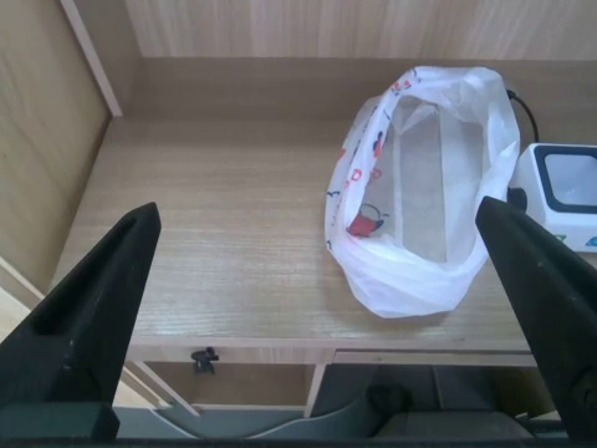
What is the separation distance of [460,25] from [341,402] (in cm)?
82.7

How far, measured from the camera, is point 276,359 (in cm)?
48.8

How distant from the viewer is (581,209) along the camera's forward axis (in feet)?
1.439

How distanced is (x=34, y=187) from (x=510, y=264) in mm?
461

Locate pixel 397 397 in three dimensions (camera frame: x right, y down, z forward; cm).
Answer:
(23.8, 42.4, 101.6)

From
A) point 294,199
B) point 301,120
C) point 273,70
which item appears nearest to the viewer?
point 294,199

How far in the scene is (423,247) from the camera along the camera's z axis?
46.4cm

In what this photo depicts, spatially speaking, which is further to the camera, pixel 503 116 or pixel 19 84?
pixel 503 116

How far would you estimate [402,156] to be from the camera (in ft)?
1.770

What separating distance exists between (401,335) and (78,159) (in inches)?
16.86

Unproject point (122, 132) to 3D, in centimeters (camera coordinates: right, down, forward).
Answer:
(-23.8, -12.2, 54.8)

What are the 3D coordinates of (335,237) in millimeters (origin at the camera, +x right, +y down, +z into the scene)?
(32, 13, 385)

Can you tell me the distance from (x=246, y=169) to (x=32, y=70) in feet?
0.817

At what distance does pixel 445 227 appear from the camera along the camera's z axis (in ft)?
1.573

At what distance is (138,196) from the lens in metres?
0.489

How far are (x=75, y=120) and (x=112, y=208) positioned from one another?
12.2cm

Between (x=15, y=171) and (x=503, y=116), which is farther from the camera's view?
(x=503, y=116)

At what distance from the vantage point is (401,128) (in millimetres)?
564

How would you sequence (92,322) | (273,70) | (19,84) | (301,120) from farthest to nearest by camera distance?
1. (273,70)
2. (301,120)
3. (19,84)
4. (92,322)

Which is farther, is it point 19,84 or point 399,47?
point 399,47

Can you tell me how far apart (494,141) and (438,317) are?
0.736 feet

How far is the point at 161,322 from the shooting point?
1.319 ft

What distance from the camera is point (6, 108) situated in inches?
14.89
